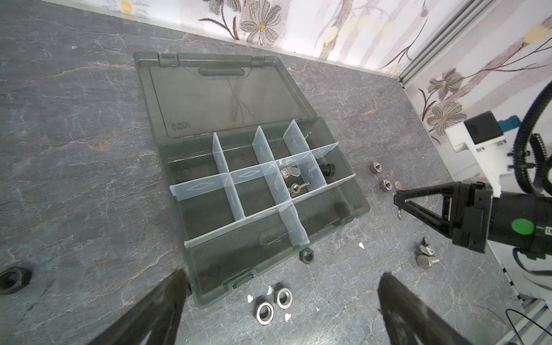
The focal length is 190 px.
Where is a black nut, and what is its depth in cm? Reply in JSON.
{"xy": [307, 255], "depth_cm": 31.5}
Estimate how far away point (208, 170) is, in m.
0.311
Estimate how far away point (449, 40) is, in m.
0.630
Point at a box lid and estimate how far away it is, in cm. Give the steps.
Pixel: (205, 94)
Edges: (145, 98), (288, 73)
Size in the image = √((288 − 145)² + (98 − 73)²) = 145 px
True size ≈ 30.4 cm
Depth = focal length × true size ÷ size in the image = 190 × 30.4 ÷ 145 = 39.8 cm
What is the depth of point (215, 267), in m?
0.262
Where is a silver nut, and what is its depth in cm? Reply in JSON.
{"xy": [374, 167], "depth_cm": 44.9}
